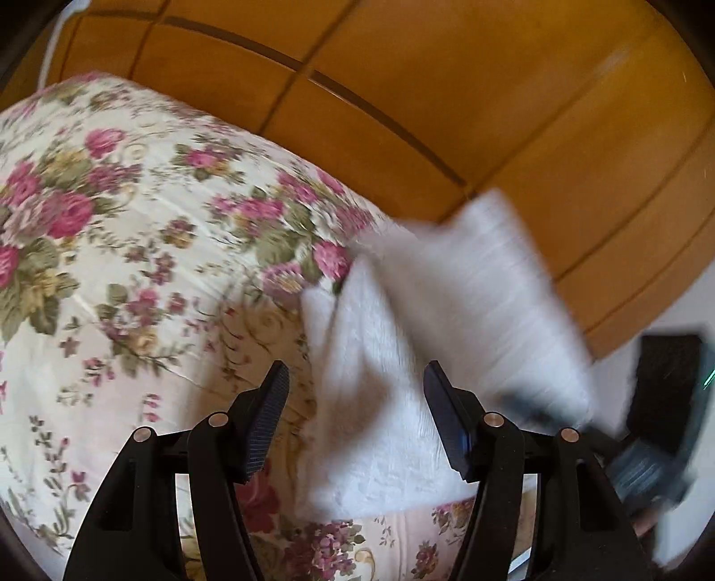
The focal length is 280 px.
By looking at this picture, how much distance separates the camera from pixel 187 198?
0.23 metres

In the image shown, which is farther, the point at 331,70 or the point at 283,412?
the point at 331,70

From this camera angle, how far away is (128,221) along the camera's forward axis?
7.01 inches

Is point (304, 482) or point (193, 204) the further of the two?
point (193, 204)

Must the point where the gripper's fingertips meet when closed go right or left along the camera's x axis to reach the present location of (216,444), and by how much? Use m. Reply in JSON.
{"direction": "left", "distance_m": 0.039}

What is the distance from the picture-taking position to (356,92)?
381 millimetres

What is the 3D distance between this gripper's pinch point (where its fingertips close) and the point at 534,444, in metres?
0.09

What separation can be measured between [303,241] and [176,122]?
28.0 cm

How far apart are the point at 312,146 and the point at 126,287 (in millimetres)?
421

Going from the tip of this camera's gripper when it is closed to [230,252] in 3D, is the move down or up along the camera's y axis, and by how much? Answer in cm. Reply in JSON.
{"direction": "up", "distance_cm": 7.9}

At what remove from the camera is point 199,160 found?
0.27 metres

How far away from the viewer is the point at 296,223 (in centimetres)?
31.7

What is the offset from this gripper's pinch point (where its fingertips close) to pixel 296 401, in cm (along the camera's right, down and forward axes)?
(-4.7, 4.6, 7.1)

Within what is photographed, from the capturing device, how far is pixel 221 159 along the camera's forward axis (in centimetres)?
29.0

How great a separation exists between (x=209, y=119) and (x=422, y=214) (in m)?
0.46

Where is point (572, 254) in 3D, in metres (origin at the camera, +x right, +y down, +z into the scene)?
(0.575, -0.118, 0.560)

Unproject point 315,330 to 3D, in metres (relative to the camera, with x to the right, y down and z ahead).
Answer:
(-0.037, 0.029, 0.248)

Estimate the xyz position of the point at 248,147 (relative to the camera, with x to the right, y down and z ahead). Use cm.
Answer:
(-16.3, -22.6, 34.4)

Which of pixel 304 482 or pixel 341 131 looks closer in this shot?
pixel 304 482

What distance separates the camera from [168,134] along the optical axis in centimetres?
25.0

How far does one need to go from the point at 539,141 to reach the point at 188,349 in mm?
634

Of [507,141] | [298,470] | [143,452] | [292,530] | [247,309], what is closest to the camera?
[143,452]

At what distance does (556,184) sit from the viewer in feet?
1.45

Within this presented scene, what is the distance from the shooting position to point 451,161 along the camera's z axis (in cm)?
45.7

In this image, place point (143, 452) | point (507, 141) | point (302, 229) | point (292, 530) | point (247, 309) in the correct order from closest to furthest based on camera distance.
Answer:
1. point (143, 452)
2. point (292, 530)
3. point (247, 309)
4. point (302, 229)
5. point (507, 141)

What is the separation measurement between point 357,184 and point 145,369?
48.3 centimetres

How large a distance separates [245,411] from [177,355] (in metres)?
0.12
